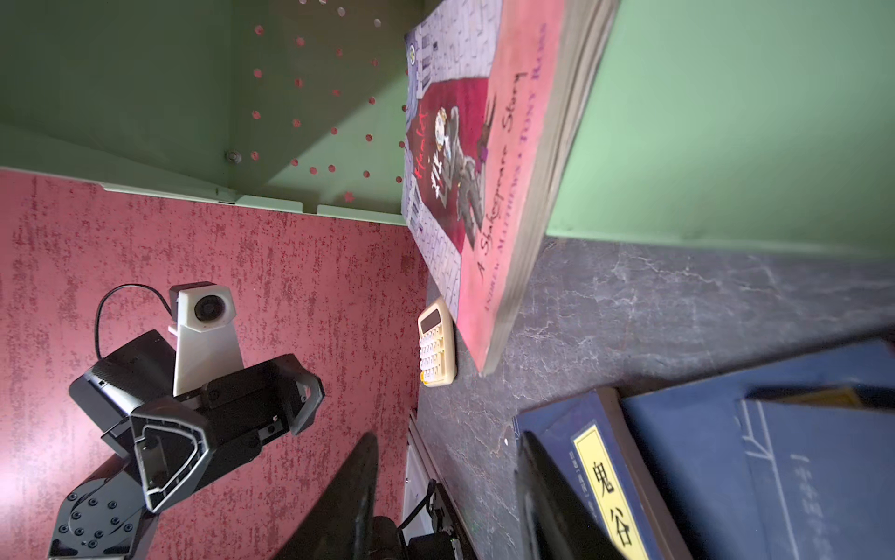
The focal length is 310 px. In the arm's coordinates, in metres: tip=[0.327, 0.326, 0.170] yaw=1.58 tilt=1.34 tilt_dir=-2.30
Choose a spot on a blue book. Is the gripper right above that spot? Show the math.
Blue book: pixel (682, 421)
Going straight down, the gripper lands at: (740, 428)
Error right in the image ≈ -0.030 m
Error up in the image ≈ -0.002 m
Image right, in the arm's axes = (cos(yaw), sin(yaw)) = (cos(1.58), sin(1.58)) = (-0.009, 1.000)
Image up, in the arm's axes = (-sin(yaw), cos(yaw)) = (-1.000, -0.009)
Move = error right × image right + error up × image up = -0.030 × (-0.009, 1.000) + (-0.002) × (-1.000, -0.009) = (0.002, -0.030) m
Target = tip + move = (0.327, 0.326) + (0.002, -0.030) = (0.329, 0.296) m
Length of the move = √(0.002² + (-0.030)²) = 0.030 m
Lined up (within 0.02 m)? 0.030 ≥ 0.02, so no
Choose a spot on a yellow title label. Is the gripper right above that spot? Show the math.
Yellow title label: pixel (607, 491)
Going straight down, the gripper lands at: (740, 428)
Error right in the image ≈ -0.068 m
Error up in the image ≈ -0.042 m
Image right, in the arm's axes = (cos(yaw), sin(yaw)) = (cos(1.58), sin(1.58)) = (-0.009, 1.000)
Image up, in the arm's axes = (-sin(yaw), cos(yaw)) = (-1.000, -0.009)
Move = error right × image right + error up × image up = -0.068 × (-0.009, 1.000) + (-0.042) × (-1.000, -0.009) = (0.043, -0.068) m
Target = tip + move = (0.327, 0.326) + (0.043, -0.068) = (0.370, 0.258) m
Length of the move = √(0.043² + (-0.068)²) = 0.080 m
Lined up (within 0.02 m)? 0.080 ≥ 0.02, so no
